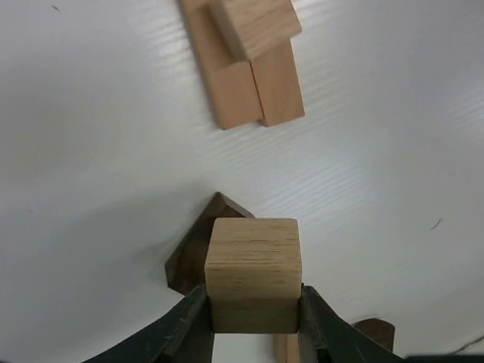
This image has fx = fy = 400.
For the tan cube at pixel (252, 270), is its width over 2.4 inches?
Nope

